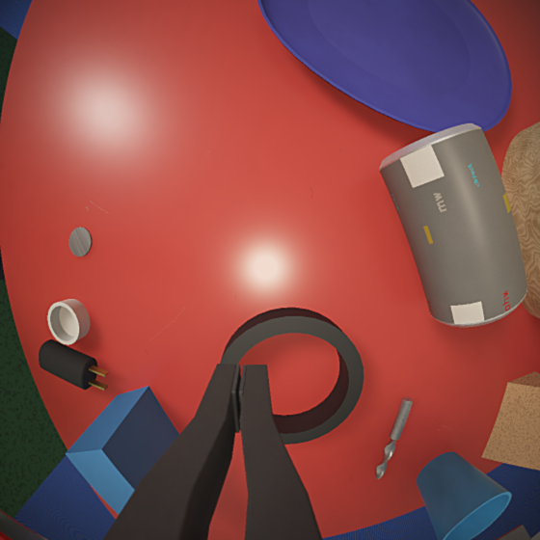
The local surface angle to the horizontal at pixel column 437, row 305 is 87°.
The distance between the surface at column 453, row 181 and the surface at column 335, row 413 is 159 mm.
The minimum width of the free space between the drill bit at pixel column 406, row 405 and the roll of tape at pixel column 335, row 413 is 51 mm.
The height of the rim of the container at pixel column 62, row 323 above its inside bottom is 12 mm.
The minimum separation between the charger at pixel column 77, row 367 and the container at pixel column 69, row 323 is 6 mm.
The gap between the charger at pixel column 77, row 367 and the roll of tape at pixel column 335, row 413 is 87 mm.
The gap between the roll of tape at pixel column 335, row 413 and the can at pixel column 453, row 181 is 55 mm.
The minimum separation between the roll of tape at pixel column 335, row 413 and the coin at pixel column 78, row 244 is 123 mm.
